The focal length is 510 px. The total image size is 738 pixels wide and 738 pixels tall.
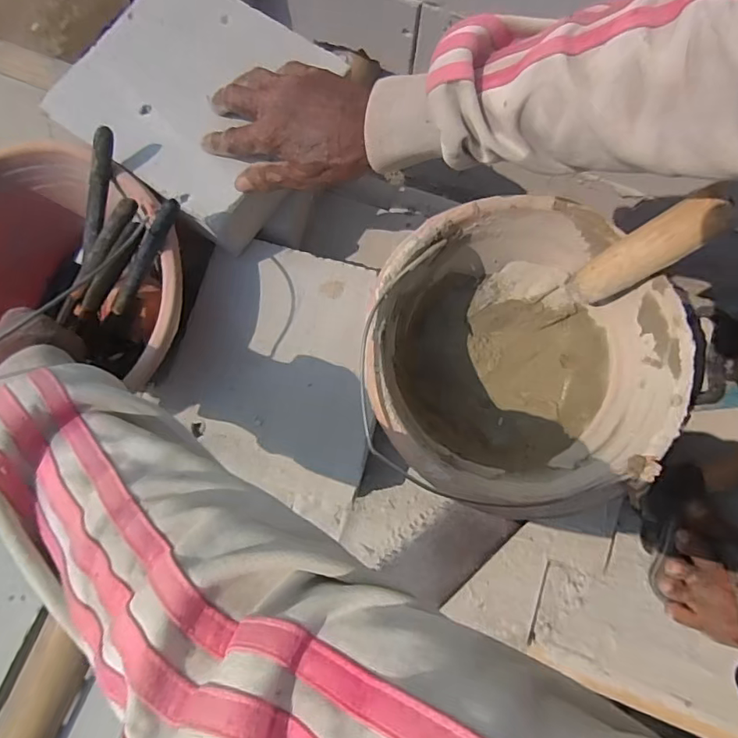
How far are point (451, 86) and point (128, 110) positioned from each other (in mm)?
308

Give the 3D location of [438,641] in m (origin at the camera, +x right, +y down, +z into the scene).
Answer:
(0.022, 0.084, 0.176)

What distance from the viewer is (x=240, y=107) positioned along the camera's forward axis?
37.6cm

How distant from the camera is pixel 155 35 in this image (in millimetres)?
435

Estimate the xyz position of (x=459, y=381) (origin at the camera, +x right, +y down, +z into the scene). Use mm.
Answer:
(96, 7, 547)

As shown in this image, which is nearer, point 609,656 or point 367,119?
point 367,119

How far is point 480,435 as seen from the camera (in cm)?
52.3

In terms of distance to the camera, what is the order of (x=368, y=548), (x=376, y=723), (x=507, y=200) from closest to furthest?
(x=376, y=723)
(x=507, y=200)
(x=368, y=548)

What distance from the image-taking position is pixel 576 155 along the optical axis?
1.000ft

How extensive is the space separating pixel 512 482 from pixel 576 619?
229mm

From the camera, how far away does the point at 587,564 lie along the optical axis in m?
0.548

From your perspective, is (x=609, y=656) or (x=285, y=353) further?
(x=609, y=656)

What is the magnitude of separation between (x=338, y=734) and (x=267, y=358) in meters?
0.354

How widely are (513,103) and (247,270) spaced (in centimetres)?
29.6

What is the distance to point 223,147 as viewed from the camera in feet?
1.287

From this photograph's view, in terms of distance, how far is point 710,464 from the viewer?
21.37 inches

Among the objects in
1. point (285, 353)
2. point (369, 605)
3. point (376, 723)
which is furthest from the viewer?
point (285, 353)

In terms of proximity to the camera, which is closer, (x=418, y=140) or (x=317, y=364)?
(x=418, y=140)

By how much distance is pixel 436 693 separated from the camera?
0.155 m

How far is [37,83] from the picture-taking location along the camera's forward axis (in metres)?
0.593

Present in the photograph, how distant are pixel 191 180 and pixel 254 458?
0.834ft

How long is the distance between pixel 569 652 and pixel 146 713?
49.1cm

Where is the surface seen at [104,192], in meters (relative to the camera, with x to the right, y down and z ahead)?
(-0.231, -0.156, 0.416)
